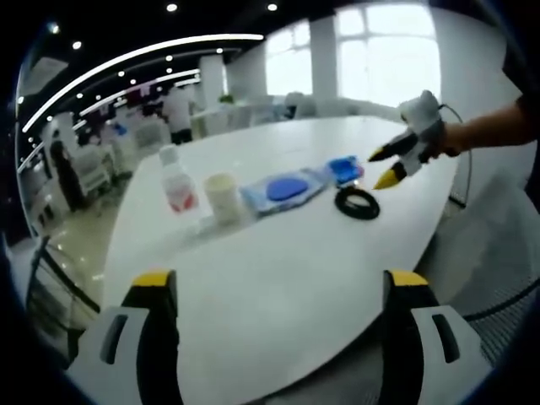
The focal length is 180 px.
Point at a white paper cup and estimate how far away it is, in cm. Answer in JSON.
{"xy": [220, 186], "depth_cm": 32.5}
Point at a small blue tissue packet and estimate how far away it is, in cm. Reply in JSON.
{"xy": [278, 193], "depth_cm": 42.0}
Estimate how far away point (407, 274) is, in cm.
8.3
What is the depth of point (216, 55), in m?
4.004
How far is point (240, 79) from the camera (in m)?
4.815
